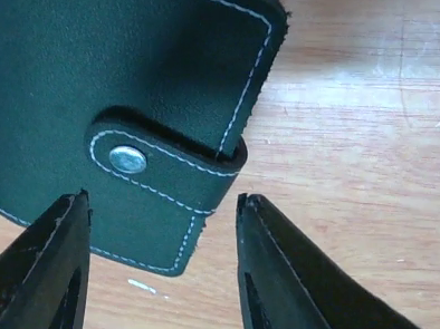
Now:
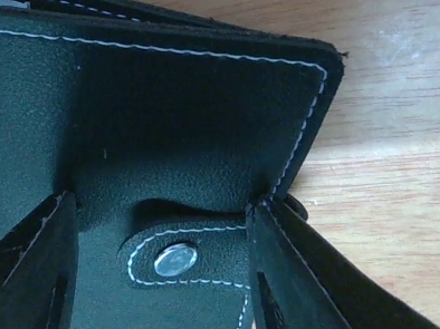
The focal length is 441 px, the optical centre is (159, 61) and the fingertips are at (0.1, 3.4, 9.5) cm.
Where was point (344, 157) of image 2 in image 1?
[296, 102]
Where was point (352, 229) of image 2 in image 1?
[296, 170]
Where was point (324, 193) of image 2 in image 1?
[276, 133]
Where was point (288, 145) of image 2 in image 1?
[238, 89]
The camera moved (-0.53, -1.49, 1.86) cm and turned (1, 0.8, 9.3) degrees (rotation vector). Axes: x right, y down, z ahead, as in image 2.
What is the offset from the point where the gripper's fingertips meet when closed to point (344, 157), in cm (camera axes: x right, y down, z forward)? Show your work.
In image 1: (296, 102)
Lens distortion: small
With the camera's turn undone = (296, 102) rotated by (-1, -0.8, -9.3) degrees = (295, 87)
Parallax in y = 87 - 157 = -70 px
Pixels from centre = 87 - 61 = 26 px
Depth = (focal length · move down - pixels from centre · move ahead) / parallax = (441 · (-1.49) - 26 · 1.86) / (-70) = (-657.09 - 48.36) / (-70) = -705.45 / (-70) = 10.1 cm
Right of the camera = (x - centre x) · depth / focal length = (344 - 159) · 10.1 / 441 = 4.2 cm
Down from the camera = (y - centre y) · depth / focal length = (157 - 61) · 10.1 / 441 = 2.2 cm
Offset = (right, down, depth) - fingertips = (4.2, 2.2, 10.1) - (0.1, 3.4, 9.5) = (4.1, -1.2, 0.6) cm
If I closed now, would that point be between the fingertips? maybe
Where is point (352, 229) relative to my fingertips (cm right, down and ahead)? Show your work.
In image 1: (296, 170)
Lens distortion: small
With the camera's turn undone = (296, 170) rotated by (-1, -0.8, -9.3) degrees = (306, 155)
Parallax in y = 155 - 229 = -74 px
Pixels from centre = 155 - 61 = 94 px
Depth = (focal length · move down - pixels from centre · move ahead) / parallax = (441 · (-1.49) - 94 · 1.86) / (-74) = (-657.09 - 174.84) / (-74) = -831.93 / (-74) = 11.2 cm
Right of the camera = (x - centre x) · depth / focal length = (352 - 159) · 11.2 / 441 = 4.9 cm
Down from the camera = (y - centre y) · depth / focal length = (229 - 61) · 11.2 / 441 = 4.3 cm
Offset = (right, down, depth) - fingertips = (4.9, 4.3, 11.2) - (0.1, 3.4, 9.5) = (4.8, 0.9, 1.7) cm
If I closed now, would that point be between the fingertips? maybe
